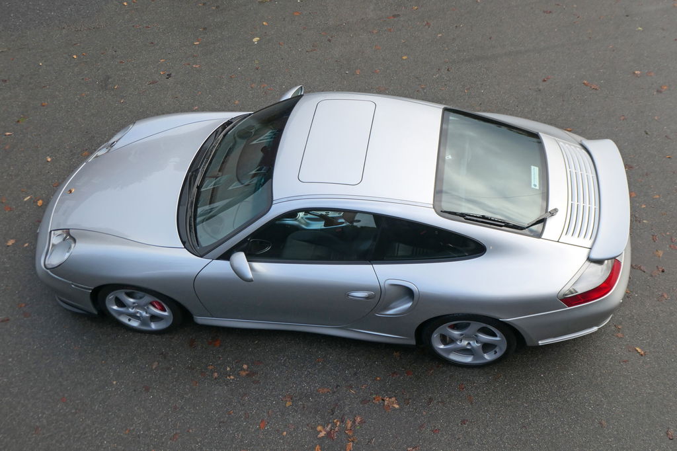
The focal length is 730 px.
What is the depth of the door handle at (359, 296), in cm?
471.3
